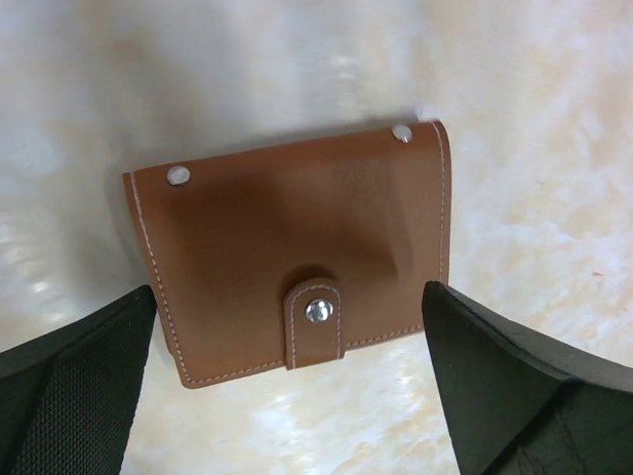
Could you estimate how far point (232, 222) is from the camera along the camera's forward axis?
5.22 inches

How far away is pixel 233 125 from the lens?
139 millimetres

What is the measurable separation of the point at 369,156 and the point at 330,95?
2.5 centimetres

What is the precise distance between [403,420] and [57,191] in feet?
0.604

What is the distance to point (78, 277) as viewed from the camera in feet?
0.457

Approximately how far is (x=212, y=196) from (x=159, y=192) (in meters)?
0.015

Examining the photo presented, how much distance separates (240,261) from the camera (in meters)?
0.138

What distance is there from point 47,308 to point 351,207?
105 millimetres

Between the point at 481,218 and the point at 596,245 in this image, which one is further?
the point at 596,245

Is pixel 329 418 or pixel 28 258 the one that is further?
pixel 329 418

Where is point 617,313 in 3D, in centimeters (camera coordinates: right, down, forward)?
(16.3, 4.1, 24.8)

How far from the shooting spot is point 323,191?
140 millimetres

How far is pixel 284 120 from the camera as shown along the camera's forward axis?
0.144m

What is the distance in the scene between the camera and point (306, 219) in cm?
14.0

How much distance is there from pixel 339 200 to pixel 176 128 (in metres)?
0.055

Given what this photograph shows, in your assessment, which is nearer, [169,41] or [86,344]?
[86,344]

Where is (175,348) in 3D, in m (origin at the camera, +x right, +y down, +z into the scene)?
(-0.047, 0.037, 0.145)

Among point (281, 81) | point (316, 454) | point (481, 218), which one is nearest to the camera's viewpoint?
point (281, 81)

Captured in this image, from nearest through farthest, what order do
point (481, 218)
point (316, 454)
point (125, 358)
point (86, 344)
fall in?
point (86, 344) → point (125, 358) → point (481, 218) → point (316, 454)

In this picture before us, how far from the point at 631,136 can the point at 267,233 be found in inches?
6.77

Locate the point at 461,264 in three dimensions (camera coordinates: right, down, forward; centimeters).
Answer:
(6.2, 1.1, 19.5)

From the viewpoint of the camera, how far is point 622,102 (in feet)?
0.629

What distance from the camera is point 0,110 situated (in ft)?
0.378
